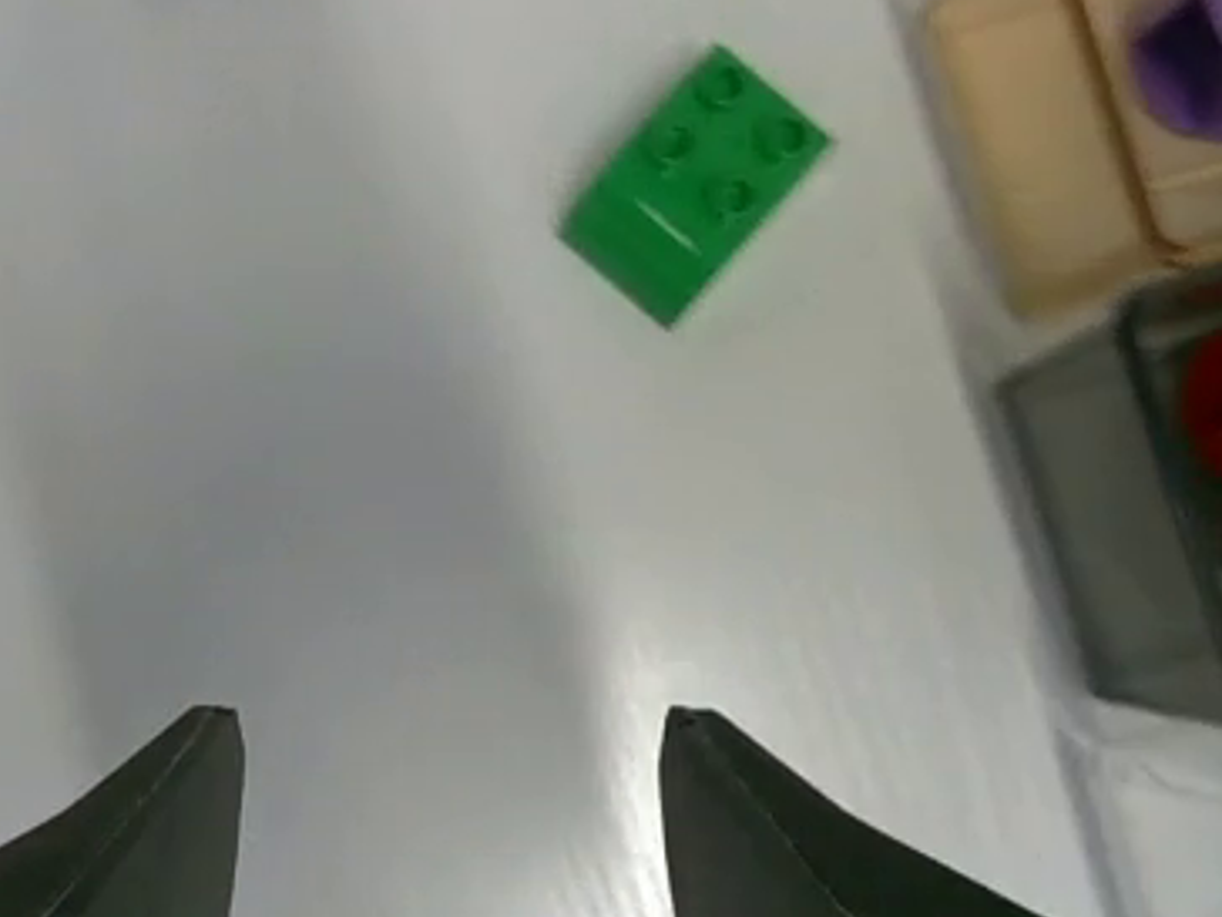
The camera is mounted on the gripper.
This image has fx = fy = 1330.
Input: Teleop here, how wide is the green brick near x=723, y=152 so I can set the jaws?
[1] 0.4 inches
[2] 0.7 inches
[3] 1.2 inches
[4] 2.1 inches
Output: 3
